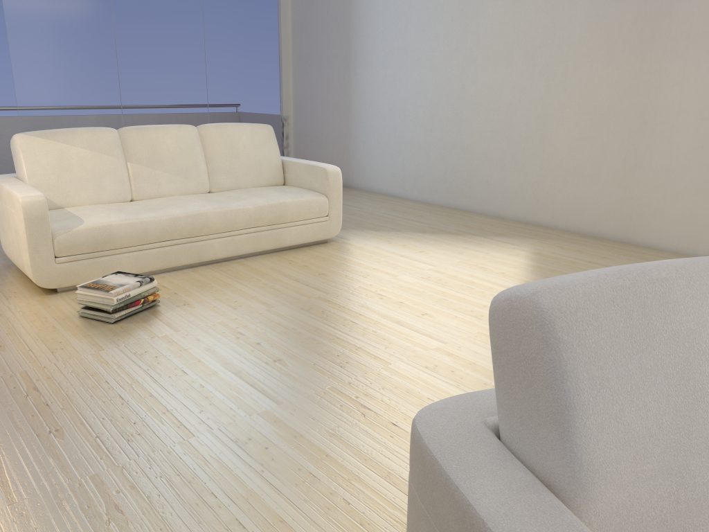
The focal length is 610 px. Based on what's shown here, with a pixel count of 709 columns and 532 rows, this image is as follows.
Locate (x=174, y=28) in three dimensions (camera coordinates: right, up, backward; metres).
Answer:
(-1.95, 2.58, -6.66)

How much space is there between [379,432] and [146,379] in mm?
988

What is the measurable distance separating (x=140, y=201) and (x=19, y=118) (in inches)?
106

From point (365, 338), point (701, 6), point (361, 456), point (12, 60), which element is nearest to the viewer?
point (361, 456)

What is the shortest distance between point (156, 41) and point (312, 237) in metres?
3.52

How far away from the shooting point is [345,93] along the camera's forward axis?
273 inches

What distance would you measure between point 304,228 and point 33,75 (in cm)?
347

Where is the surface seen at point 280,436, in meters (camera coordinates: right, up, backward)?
(-0.25, -0.57, -2.06)

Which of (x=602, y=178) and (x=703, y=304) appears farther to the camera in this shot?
(x=602, y=178)

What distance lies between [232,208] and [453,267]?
150 cm

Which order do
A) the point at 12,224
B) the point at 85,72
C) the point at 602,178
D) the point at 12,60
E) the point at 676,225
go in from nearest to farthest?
the point at 12,224 → the point at 676,225 → the point at 602,178 → the point at 12,60 → the point at 85,72

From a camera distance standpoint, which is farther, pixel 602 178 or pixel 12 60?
pixel 12 60

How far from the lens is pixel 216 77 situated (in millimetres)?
7091

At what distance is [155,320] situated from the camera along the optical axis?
3.07m

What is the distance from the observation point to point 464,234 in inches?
194

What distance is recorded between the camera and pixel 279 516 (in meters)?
1.68

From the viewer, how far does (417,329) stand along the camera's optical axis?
2987mm

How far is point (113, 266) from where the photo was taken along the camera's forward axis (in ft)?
11.8

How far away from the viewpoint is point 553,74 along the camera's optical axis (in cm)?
493

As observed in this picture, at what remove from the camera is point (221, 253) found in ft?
13.2

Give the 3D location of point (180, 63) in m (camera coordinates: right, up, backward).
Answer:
(-1.92, 2.24, -6.79)

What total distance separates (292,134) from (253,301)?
492 centimetres

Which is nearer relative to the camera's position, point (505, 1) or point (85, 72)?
point (505, 1)
